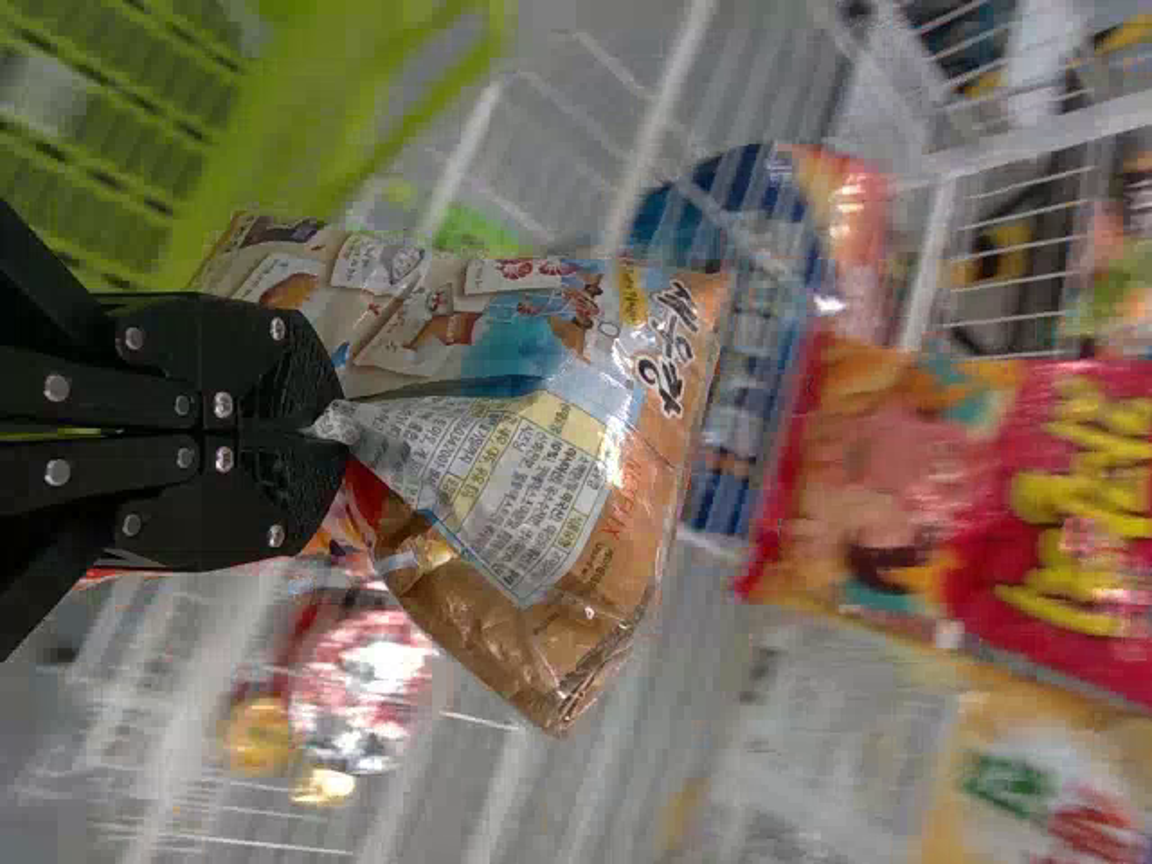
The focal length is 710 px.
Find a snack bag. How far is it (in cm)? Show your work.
Position in the image: (1050, 584)
Opposite edges: (1048, 362), (1048, 668)
Apparent size = 668 - 362 = 306 px
Physical size: about 14.4 cm
Depth = focal length * physical size / apparent size = 710 * 14.4 / 306 = 33.4 cm
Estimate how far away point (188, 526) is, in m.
0.125
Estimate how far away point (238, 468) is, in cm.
13.7
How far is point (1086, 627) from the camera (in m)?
0.295
